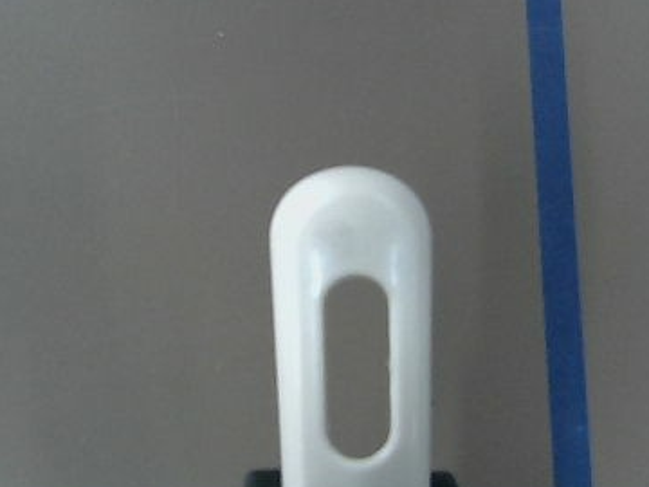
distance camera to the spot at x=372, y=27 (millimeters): 233
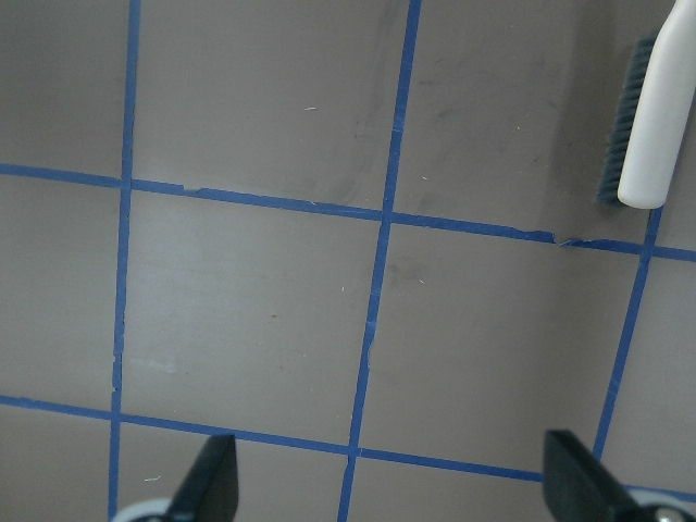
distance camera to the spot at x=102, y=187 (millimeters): 472
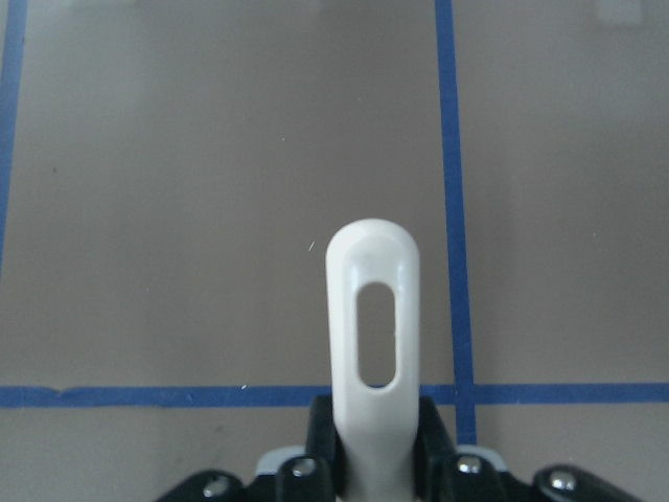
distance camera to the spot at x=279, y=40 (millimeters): 268
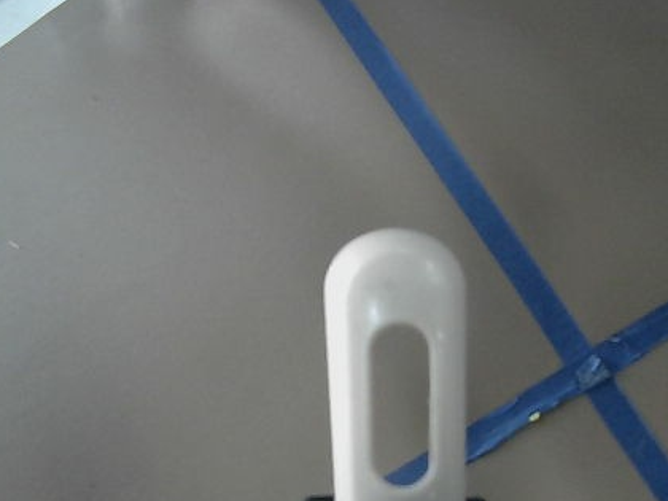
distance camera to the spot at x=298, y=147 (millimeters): 270
